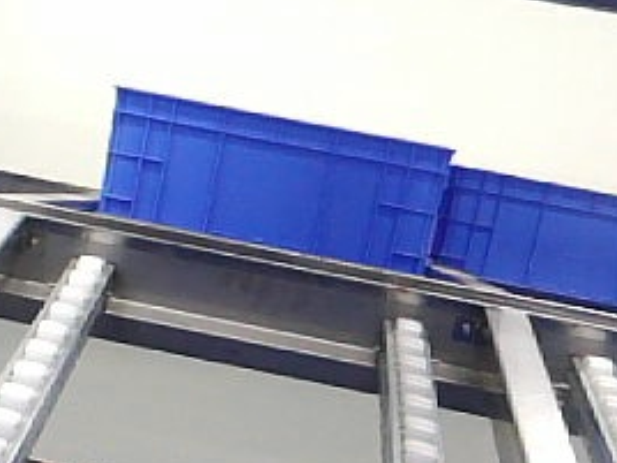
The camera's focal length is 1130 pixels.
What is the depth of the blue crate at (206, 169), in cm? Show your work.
Real size ≈ 41.3 cm
Edges: (110, 151), (436, 212)
Size in pixels = √((436 − 110)² + (212 − 151)²) = 332 px
Depth = focal length × real size ÷ size in pixels = 1130 × 41.3 ÷ 332 = 140.6 cm
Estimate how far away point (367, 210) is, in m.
1.413
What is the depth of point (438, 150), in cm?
139.7
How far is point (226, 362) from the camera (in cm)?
108.1
